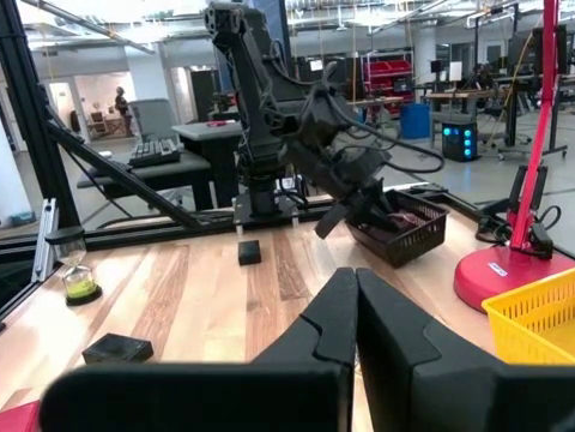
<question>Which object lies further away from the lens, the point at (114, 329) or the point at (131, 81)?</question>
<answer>point at (131, 81)</answer>
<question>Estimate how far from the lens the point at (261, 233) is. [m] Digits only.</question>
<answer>0.734</answer>
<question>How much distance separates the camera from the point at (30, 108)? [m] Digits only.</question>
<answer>0.681</answer>
